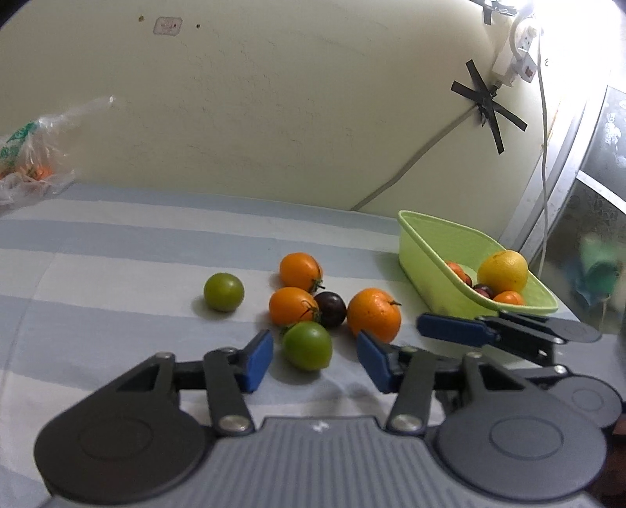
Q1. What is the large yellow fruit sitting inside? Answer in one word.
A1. Basket

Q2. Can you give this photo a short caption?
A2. A gripper reaches toward small colourful fruits on a striped cloth beside a basket.

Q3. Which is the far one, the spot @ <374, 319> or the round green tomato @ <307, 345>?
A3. spot @ <374, 319>

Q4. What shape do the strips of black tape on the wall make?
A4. A star-like cross

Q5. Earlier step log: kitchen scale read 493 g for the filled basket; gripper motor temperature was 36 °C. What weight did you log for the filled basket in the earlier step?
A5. I logged 493 g for the filled basket.

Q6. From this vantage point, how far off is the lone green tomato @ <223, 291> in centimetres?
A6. 17.8

